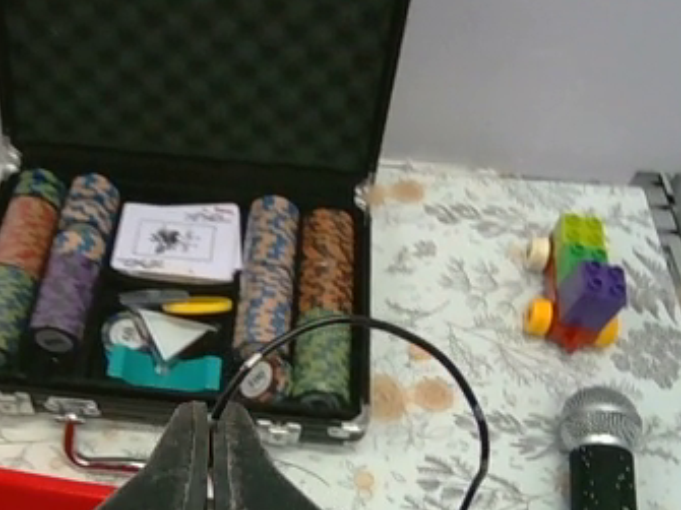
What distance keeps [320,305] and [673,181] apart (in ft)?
1.301

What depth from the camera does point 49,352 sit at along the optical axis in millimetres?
538

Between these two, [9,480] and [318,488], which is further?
[318,488]

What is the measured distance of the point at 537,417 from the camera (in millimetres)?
589

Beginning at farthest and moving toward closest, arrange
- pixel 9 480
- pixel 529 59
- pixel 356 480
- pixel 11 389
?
1. pixel 529 59
2. pixel 356 480
3. pixel 11 389
4. pixel 9 480

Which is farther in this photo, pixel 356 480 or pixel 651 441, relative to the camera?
pixel 651 441

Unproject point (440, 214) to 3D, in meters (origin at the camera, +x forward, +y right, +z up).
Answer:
(0.705, 0.082, 0.033)

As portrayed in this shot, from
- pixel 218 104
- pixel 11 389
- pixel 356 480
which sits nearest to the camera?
pixel 11 389

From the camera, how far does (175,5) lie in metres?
0.572

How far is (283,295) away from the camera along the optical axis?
0.573 m

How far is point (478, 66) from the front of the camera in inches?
26.82

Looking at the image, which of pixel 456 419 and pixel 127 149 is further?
pixel 127 149

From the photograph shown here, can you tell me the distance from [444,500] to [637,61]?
38.6 centimetres

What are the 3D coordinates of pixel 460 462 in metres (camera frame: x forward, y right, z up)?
(0.556, 0.081, -0.143)

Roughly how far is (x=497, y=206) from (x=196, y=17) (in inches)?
12.01

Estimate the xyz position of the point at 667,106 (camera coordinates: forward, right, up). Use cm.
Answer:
(72.1, 26.9, 12.2)

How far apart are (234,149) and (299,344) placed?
0.181 m

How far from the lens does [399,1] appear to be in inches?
22.44

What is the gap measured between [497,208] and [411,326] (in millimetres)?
155

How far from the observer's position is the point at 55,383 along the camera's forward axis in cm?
50.2

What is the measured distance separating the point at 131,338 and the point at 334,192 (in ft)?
0.661

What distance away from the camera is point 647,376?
2.054 feet

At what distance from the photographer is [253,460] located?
4.26 inches
